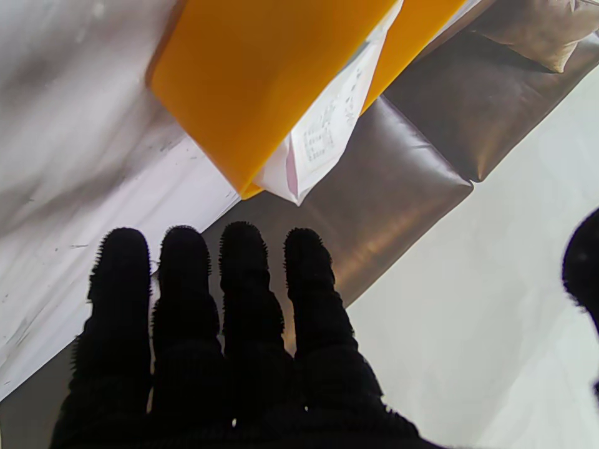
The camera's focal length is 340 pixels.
Say which is more distant from the camera: the pack at pixel [325, 136] or the box at pixel [262, 82].
=> the pack
What's the z-distance of the point at [41, 177] from the camera (inches)? A rough figure will do.
=> roughly 5 in
Along the viewing direction, how far away is the point at [194, 182] (inches)? A rough figure will do.
=> roughly 10 in
Estimate depth: the point at [135, 168]. (in inches) A rough figure will do.
=> roughly 7 in
For the point at [553, 78] and the point at [394, 61], how much farther from the camera is the first (inches)? A rough figure will do.
=> roughly 15 in
Distance of the point at [233, 131] from camera < 3 in? Yes or no?
=> no
Need depth of the point at [205, 190] from the camera. (in inches) A rough figure will do.
=> roughly 12 in
